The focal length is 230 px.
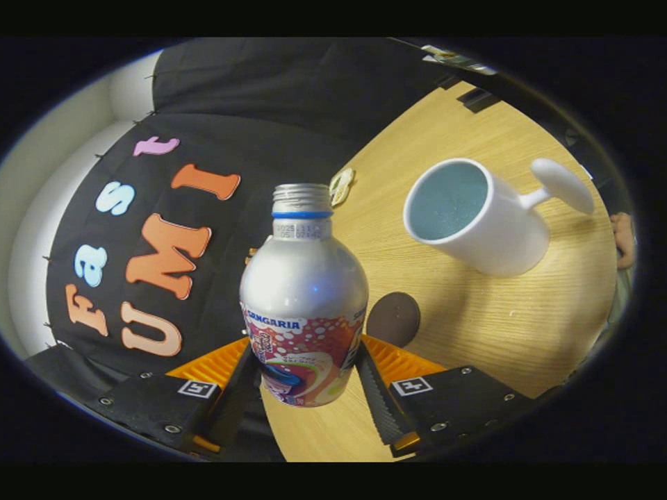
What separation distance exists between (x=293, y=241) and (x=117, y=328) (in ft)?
2.845

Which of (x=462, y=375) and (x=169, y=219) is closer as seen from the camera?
(x=462, y=375)

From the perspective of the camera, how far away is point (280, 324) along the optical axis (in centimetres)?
8.8

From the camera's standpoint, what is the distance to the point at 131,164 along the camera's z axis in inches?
19.59

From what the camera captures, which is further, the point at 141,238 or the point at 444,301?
the point at 141,238

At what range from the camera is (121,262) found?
1.620 feet

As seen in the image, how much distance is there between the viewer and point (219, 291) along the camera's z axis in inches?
24.04

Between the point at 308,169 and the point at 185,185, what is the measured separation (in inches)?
15.34

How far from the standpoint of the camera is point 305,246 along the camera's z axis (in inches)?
3.76

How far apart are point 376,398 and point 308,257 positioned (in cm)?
7.7

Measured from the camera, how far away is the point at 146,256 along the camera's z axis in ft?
1.722

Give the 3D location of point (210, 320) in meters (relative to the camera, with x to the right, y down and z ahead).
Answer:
(-0.376, 0.252, 0.599)

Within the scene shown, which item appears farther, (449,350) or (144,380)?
(449,350)

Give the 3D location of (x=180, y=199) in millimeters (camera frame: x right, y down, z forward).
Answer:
(-447, -182, 555)

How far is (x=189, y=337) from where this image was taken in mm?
573

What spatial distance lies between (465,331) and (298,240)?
145 mm

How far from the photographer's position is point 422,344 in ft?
0.568
